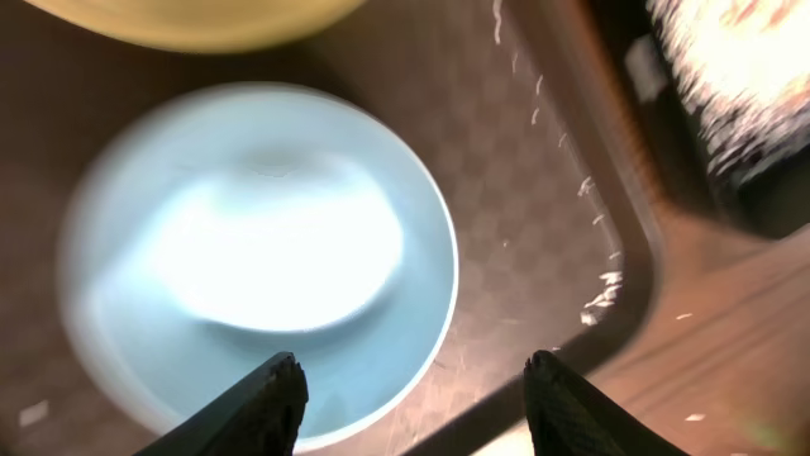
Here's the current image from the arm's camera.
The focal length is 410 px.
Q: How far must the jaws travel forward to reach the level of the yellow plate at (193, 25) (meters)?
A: 0.100m
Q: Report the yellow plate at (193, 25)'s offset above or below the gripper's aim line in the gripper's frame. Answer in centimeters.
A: 7.3cm up
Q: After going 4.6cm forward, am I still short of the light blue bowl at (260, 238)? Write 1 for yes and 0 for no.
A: 1
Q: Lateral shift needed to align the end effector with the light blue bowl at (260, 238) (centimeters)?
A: 6.2cm left
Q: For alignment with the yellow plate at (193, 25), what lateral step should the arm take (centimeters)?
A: 8.0cm left
